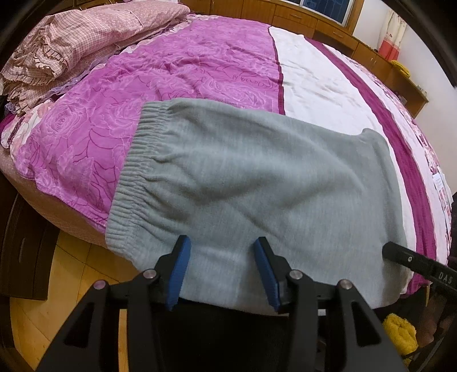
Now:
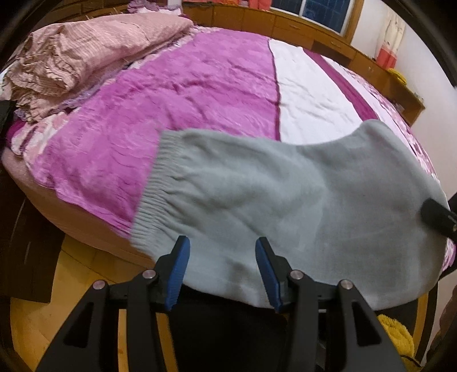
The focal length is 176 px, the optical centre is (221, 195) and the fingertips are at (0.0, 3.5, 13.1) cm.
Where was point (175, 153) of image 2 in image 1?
[159, 128]
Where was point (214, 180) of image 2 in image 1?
[208, 163]
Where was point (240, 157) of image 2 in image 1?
[242, 134]
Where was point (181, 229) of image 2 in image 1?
[166, 226]
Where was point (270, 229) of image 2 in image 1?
[278, 224]
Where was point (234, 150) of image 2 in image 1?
[235, 124]
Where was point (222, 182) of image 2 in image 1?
[219, 165]
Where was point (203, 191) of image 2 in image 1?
[193, 177]
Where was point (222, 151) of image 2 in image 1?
[219, 126]
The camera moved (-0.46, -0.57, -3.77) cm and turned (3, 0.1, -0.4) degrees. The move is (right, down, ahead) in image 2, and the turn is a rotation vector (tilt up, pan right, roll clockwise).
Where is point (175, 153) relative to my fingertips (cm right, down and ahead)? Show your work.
Same point in image 1: (159, 128)
Lens distortion: too large to triangulate
Depth by eye ≈ 16.5 cm
Right of the camera ≈ -4.5 cm
Down from the camera ≈ -4.1 cm
From the fingertips = (right, down, depth) - fingertips = (-4.5, -4.1, 16.5) - (0.0, 3.5, 13.1) = (-4.5, -7.6, 3.4) cm
Would closing now pinch that exact spot? no
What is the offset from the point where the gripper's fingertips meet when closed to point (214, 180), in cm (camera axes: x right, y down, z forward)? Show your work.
Same point in image 1: (208, 163)
Lens distortion: small
With the camera's turn undone = (208, 163) rotated by (-3, -0.1, 0.4) degrees = (208, 172)
Shift in y = 172 - 180 = -8 px, too small to triangulate
Depth by eye ≈ 15.2 cm
Right of the camera = (x - centre x) × depth / focal length = (214 - 221) × 15.2 / 176 = -0.6 cm
Down from the camera = (y - centre y) × depth / focal length = (180 - 195) × 15.2 / 176 = -1.3 cm
From the fingertips = (right, down, depth) - fingertips = (-0.6, -1.3, 15.2) - (0.0, 3.5, 13.1) = (-0.6, -4.8, 2.1) cm
Would closing now pinch that exact spot? no
